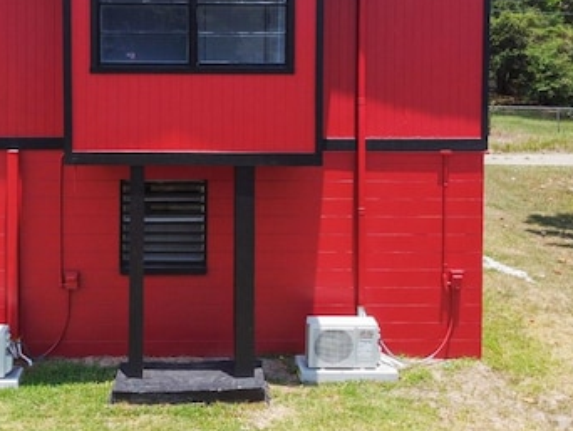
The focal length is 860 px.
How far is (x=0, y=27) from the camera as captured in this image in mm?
7760

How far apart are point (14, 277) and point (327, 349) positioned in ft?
9.80

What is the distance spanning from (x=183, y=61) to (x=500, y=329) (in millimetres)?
4829

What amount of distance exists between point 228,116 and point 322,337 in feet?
7.14

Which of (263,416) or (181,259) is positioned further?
(181,259)

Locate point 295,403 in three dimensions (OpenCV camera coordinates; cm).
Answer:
(7, 156, 733)

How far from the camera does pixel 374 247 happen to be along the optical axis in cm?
845

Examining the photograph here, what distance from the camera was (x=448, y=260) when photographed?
853 cm

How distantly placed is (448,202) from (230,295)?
2291mm

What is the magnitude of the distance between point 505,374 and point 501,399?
68 cm

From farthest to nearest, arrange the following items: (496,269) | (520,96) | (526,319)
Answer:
(520,96)
(496,269)
(526,319)

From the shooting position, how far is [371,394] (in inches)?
299

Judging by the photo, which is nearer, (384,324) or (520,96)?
(384,324)

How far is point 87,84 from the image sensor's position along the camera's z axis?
7101 mm

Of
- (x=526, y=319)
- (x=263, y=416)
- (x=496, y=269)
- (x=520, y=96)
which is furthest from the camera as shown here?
(x=520, y=96)

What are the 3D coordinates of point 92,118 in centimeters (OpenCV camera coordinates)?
(-164, -82, 714)

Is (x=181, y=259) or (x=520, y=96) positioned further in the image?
(x=520, y=96)

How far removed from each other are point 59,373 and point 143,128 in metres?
2.39

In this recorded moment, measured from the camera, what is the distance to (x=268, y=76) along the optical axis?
727 cm

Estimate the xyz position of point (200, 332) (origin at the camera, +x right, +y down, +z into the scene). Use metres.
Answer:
(-0.84, 1.14, 8.38)

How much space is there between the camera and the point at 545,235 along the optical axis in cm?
1535

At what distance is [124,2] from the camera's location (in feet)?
23.2

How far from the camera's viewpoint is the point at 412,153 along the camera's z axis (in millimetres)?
8371
